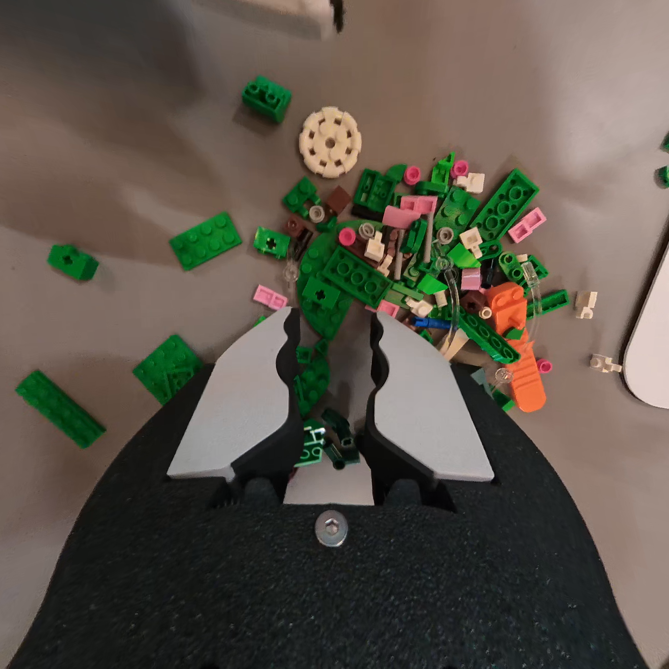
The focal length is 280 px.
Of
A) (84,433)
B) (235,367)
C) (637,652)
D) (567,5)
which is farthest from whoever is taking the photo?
(84,433)

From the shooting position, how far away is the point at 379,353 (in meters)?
0.099

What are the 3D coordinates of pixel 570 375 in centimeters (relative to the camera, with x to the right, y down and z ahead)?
(13.1, 2.3, 15.6)

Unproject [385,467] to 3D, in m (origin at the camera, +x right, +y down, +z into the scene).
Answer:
(0.013, 0.034, 0.071)

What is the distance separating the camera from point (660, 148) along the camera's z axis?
133 mm

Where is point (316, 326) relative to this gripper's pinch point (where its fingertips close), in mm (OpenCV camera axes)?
(-10, 6, 4)

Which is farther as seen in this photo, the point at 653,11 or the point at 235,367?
the point at 653,11

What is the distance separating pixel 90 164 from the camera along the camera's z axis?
134 mm

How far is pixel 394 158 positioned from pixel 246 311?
105 mm

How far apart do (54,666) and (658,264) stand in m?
0.243

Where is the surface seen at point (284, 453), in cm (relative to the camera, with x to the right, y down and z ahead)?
(-1.3, 3.0, 7.1)

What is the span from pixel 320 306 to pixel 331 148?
0.074 meters

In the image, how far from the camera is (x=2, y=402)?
157 mm

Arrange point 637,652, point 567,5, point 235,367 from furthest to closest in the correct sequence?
point 567,5 → point 235,367 → point 637,652

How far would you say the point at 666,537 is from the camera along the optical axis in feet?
0.582

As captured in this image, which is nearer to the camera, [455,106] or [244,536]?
[244,536]

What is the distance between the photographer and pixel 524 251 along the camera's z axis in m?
0.143

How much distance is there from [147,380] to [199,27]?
6.56 inches

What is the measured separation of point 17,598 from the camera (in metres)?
0.185

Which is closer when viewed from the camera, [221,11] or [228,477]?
[228,477]

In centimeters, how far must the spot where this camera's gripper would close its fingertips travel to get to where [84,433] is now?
15.6

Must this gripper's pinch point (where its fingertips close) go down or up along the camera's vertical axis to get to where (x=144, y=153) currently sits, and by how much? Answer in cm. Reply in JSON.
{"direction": "up", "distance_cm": 7.6}

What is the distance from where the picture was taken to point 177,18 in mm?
122

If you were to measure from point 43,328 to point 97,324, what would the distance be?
29mm

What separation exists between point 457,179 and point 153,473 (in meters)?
0.159

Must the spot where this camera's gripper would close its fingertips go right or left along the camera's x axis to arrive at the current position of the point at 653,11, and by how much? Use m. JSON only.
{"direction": "right", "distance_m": 0.138}

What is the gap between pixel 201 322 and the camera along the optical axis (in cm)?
15.0
